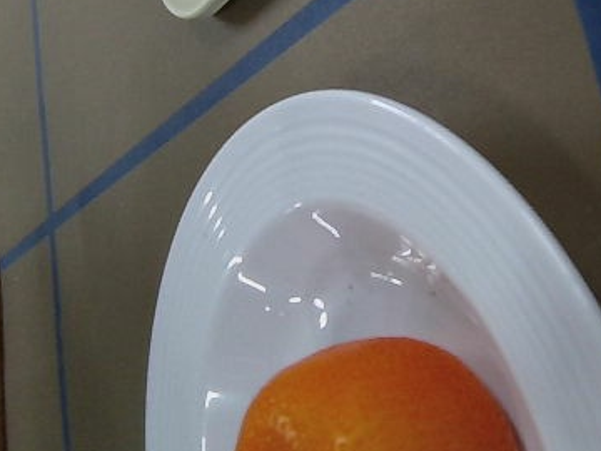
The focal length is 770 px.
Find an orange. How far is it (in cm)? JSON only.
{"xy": [376, 425], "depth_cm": 16.3}
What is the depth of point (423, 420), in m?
0.163
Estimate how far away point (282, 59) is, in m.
0.285
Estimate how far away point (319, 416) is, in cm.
16.9
